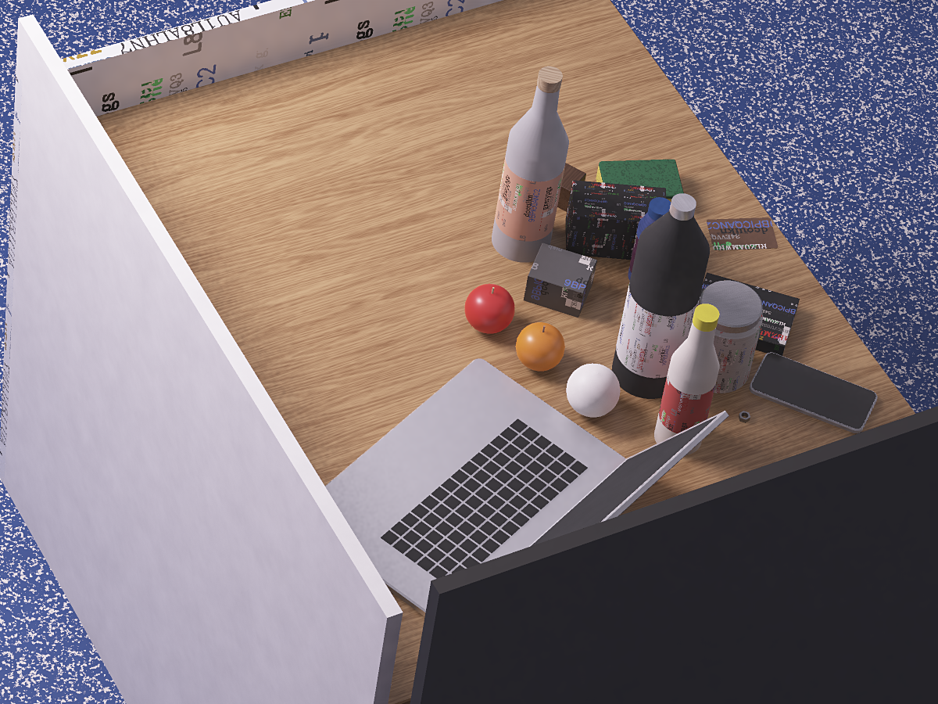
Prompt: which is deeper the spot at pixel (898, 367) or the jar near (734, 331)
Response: spot at pixel (898, 367)

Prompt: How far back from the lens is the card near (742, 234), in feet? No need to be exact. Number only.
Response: 18

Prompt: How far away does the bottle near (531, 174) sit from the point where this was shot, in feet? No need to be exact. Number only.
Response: 17

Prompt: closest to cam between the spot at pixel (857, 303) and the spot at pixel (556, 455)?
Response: spot at pixel (556, 455)

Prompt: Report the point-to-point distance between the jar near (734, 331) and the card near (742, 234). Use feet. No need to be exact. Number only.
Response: 1

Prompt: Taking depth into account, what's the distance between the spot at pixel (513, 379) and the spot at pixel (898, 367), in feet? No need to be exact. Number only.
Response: 4

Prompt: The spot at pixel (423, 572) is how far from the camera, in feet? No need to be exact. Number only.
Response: 16

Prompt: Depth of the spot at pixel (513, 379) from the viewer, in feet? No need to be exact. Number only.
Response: 17

